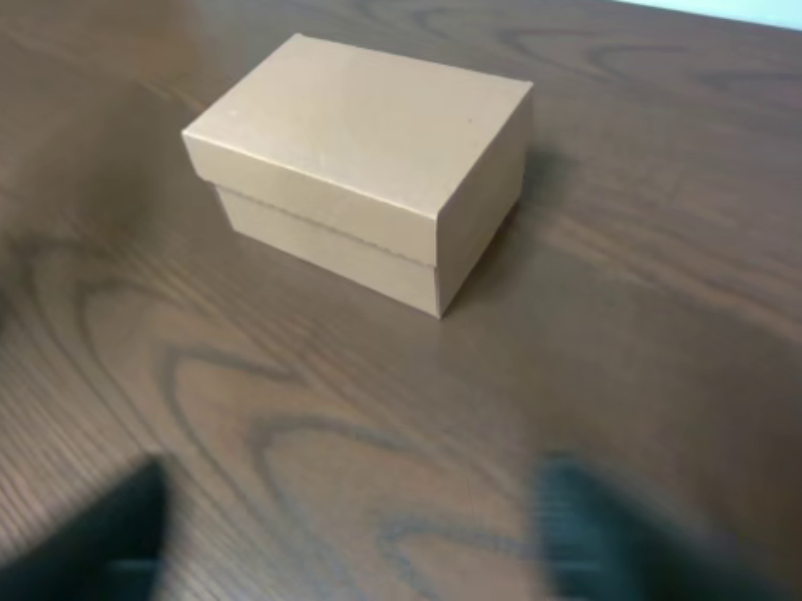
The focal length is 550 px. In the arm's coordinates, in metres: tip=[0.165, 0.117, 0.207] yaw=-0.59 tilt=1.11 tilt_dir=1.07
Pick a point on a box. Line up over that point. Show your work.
Box: pixel (358, 148)
Going straight down, the gripper lands: below the image
Gap right in the image ≈ -0.016 m
Gap up in the image ≈ 0.243 m
Image right, in the arm's axes = (cos(yaw), sin(yaw)) = (cos(-0.59), sin(-0.59)) = (0.831, -0.556)
Image up, in the arm's axes = (-sin(yaw), cos(yaw)) = (0.556, 0.831)
Move = gap right × image right + gap up × image up = -0.016 × (0.831, -0.556) + 0.243 × (0.556, 0.831) = (0.122, 0.211) m
Goal = tip + move = (0.165, 0.117) + (0.122, 0.211) = (0.287, 0.328) m
Length of the move = √(0.122² + 0.211²) = 0.244 m
Already lined up (within 0.02 m)? 0.244 ≥ 0.02, so no
